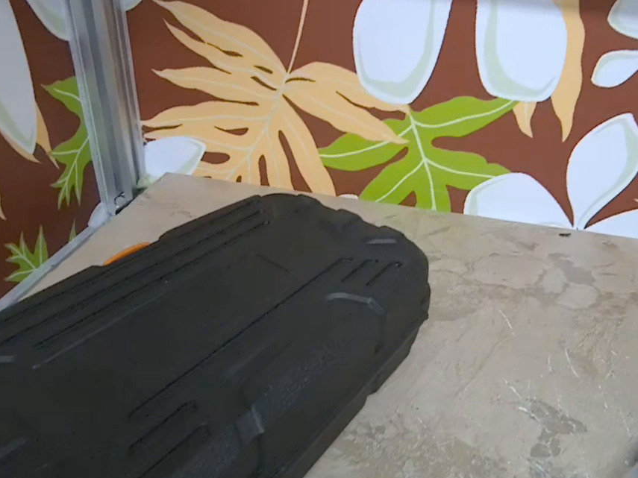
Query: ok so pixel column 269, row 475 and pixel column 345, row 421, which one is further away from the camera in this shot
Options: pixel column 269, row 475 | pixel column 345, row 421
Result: pixel column 345, row 421
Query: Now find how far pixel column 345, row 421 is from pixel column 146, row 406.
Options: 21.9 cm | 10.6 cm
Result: 10.6 cm
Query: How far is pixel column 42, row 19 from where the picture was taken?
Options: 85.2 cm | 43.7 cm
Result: 43.7 cm
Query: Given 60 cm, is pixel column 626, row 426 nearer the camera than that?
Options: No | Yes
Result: Yes
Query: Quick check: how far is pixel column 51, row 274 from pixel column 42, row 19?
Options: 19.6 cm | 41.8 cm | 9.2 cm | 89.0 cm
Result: 19.6 cm
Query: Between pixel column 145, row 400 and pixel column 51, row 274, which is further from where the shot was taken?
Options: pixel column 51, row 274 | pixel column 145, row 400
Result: pixel column 51, row 274
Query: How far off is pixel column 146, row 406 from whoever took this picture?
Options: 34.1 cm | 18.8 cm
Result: 18.8 cm
